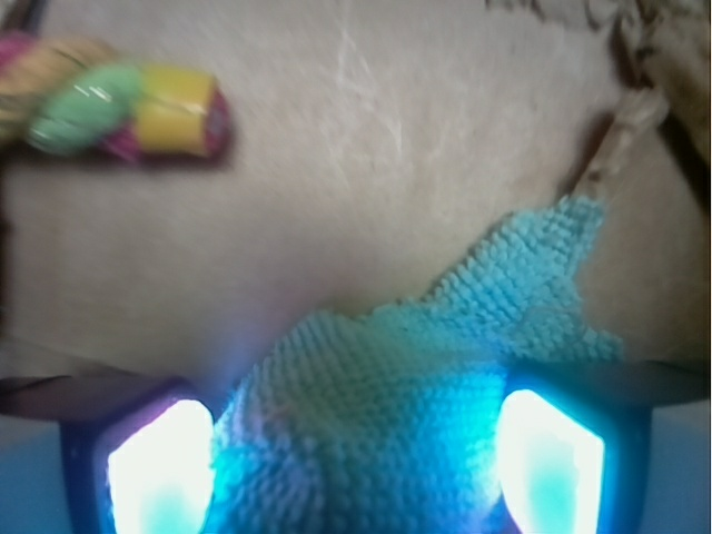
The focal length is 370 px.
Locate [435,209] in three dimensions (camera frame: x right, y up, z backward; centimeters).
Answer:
(1.9, 1.2, -7.3)

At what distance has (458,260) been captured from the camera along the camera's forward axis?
74 millimetres

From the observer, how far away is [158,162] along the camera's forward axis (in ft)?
0.22

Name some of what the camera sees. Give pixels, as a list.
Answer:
- blue cloth (446, 367)

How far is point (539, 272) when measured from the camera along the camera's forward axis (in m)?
0.07

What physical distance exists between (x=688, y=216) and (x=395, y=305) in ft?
0.24

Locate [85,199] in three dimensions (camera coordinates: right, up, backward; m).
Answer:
(-0.047, 0.014, -0.066)

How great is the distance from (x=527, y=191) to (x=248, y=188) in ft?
0.18

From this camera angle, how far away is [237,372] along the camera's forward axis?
0.242ft

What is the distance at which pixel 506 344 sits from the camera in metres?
0.07

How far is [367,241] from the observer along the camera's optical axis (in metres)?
0.07

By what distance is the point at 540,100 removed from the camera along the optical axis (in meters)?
0.07

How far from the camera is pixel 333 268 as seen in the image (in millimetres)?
72

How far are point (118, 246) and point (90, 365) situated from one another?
25mm

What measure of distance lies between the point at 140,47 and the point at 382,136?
0.155 ft
